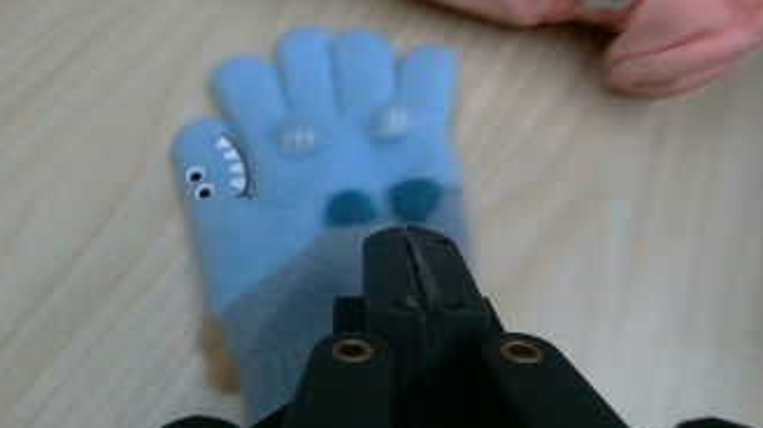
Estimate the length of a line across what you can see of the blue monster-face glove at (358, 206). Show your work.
True size ≈ 7.8 cm
Edge pixels: (195, 244), (458, 184)
Size in the image = √((458 − 195)² + (244 − 184)²) = 270 px
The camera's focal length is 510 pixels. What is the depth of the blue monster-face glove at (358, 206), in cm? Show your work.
Depth = focal length × true size ÷ size in the image = 510 × 7.8 ÷ 270 = 14.7 cm
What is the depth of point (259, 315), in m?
0.11
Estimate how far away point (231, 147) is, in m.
0.15
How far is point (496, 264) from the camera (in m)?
0.14
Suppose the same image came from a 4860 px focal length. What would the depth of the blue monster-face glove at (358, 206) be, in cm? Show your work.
Depth = focal length × true size ÷ size in the image = 4860 × 7.8 ÷ 270 = 140.4 cm
